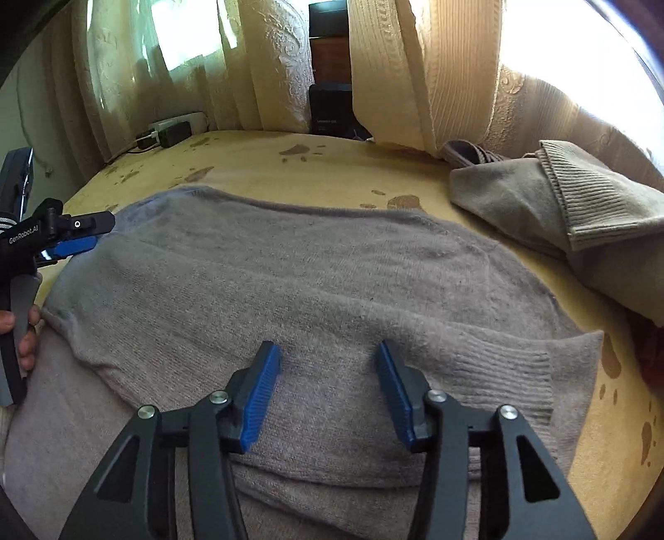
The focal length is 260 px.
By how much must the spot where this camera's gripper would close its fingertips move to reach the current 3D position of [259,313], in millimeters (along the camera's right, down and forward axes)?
(-40, -18, 8)

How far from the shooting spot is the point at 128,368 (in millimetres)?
110

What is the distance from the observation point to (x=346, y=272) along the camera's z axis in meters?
0.162

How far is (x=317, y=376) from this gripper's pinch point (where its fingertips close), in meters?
0.019

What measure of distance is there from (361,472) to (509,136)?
0.385 meters

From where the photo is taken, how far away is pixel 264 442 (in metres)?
0.092

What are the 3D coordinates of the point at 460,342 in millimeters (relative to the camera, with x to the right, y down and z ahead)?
(69, 32, 117)

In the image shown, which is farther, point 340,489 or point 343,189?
point 343,189

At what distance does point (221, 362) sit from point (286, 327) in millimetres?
39

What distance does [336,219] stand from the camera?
0.201 metres

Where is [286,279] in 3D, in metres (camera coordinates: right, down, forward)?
(-0.026, -0.001, 0.157)

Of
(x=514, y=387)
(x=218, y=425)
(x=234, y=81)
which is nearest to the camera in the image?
(x=218, y=425)

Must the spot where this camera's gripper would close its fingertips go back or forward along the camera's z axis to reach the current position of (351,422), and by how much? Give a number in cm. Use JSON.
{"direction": "back", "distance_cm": 3.1}

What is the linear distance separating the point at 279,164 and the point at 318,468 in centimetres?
30.2

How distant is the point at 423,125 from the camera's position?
0.218 m

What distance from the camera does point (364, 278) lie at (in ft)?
0.517

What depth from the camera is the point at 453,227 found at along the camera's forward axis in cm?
18.8

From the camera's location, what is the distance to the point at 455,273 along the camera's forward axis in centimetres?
15.7

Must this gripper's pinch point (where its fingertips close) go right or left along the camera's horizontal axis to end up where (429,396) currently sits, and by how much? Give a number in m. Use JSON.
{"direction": "right", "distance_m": 0.032}

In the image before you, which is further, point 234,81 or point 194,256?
point 234,81

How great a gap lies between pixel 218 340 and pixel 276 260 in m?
0.069

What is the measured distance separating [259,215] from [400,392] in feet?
0.595

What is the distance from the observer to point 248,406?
0.069 metres

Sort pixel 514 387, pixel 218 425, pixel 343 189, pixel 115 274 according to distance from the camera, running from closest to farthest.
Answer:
1. pixel 218 425
2. pixel 514 387
3. pixel 115 274
4. pixel 343 189

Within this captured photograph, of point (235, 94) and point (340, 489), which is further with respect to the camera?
point (235, 94)

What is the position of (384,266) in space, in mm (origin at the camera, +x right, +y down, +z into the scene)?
(37, -10, 164)

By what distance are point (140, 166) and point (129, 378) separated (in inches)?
17.99
